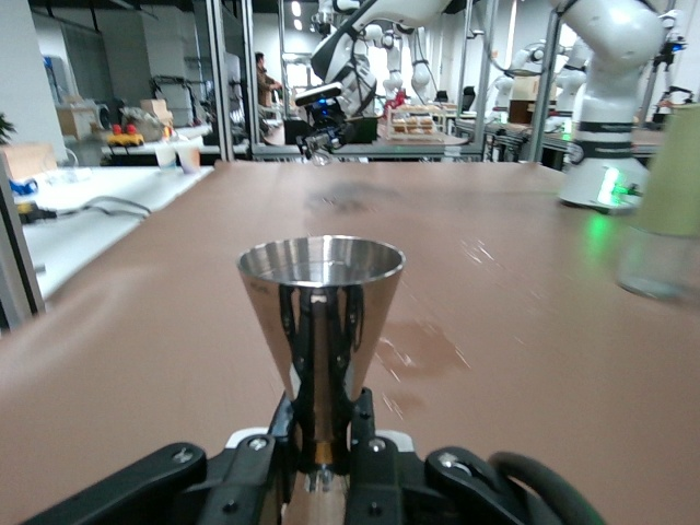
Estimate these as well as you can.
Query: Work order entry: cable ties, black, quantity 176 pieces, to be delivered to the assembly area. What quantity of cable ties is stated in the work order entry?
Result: The work order entry states a quantity of 176 pieces.
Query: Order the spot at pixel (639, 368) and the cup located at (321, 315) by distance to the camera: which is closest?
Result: The cup located at (321, 315)
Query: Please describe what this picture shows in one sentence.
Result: A black gripper holds a shiny metal jigger above a brown tabletop with wet patches, while white robotic arms and a person are visible in the workshop behind it.
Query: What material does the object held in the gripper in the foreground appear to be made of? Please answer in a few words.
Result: Shiny, polished metal
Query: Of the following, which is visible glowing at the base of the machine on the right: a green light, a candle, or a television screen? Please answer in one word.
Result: Light
